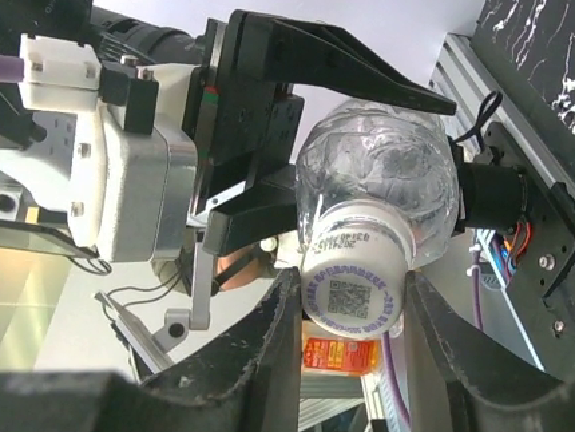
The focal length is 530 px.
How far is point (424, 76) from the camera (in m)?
0.757
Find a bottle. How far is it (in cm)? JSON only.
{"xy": [376, 166], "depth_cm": 17.6}
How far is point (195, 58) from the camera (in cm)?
23.0
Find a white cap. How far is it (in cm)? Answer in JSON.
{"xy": [359, 258], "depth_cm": 13.5}
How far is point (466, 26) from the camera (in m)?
0.712
